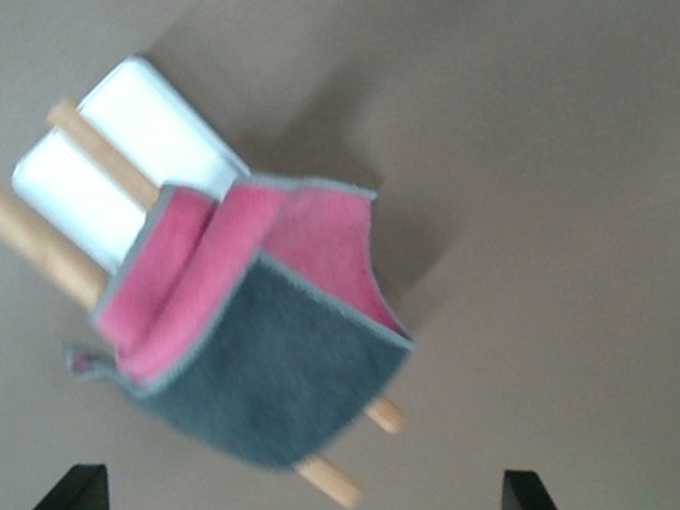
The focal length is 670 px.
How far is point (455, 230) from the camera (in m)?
0.446
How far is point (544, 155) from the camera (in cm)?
43.7
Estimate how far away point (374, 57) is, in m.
0.401
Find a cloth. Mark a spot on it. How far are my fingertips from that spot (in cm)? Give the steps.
Where the fingertips would meet: pixel (307, 507), depth: about 16.4 cm
Cloth: pixel (253, 333), depth: about 32.2 cm
Forward = object depth - fingertip depth = 32.2 - 16.4 = 15.8 cm
Right of the fingertips: about -3.6 cm
Down from the fingertips: about -2.5 cm
Straight-line distance = sqrt(forward^2 + right^2 + down^2) = sqrt(15.8^2 + (-3.6)^2 + (-2.5)^2) = 16.4 cm
